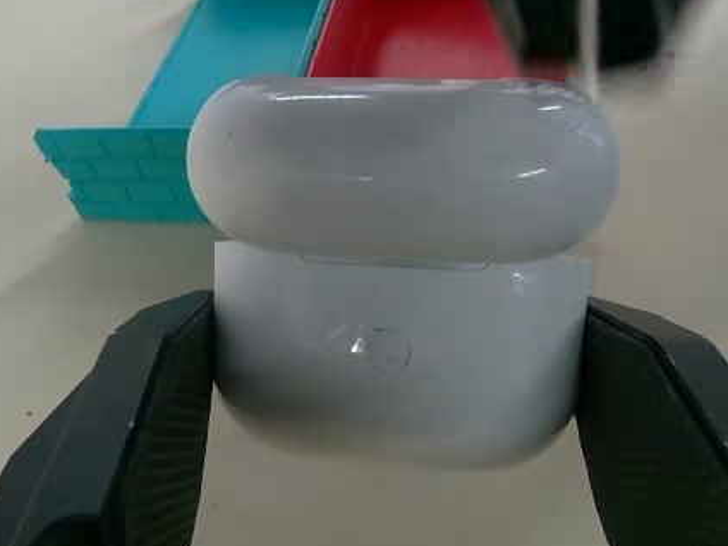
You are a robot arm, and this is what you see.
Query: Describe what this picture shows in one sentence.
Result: Two dark gripper fingers hold a glossy white earbud case with its lid open above a pale surface, with a teal brick-patterned plastic piece and a red item behind it.
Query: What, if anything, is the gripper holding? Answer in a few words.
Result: A glossy white earbud case
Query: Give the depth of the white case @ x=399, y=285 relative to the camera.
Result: 0.082 meters.
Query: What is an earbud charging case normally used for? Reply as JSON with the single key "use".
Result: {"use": "storing and charging wireless earbuds"}
